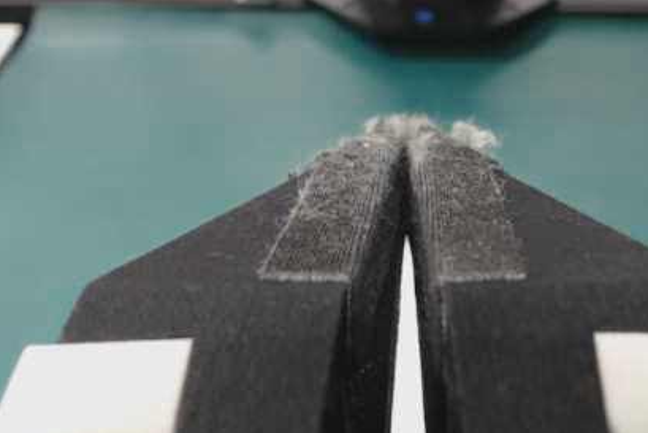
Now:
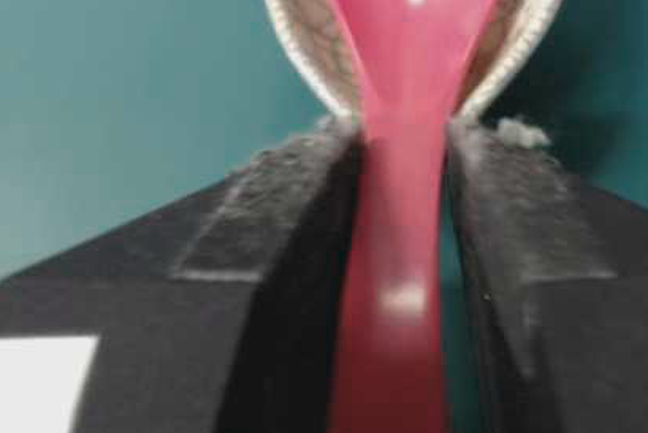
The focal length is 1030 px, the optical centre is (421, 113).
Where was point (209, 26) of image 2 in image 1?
out of view
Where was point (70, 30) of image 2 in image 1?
out of view
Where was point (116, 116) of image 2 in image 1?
out of view
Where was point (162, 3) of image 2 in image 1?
out of view
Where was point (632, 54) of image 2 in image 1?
out of view
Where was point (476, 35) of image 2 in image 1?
out of view
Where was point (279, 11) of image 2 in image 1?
out of view
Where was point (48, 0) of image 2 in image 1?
out of view
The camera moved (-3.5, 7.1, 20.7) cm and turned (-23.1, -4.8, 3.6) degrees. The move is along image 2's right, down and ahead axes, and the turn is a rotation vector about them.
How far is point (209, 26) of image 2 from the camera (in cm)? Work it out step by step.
Match in image 1: out of view, so can't triangulate
Depth by eye ~ 22.2 cm
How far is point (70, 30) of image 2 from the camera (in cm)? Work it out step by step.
Match in image 1: out of view, so can't triangulate
Depth by eye ~ 22.4 cm
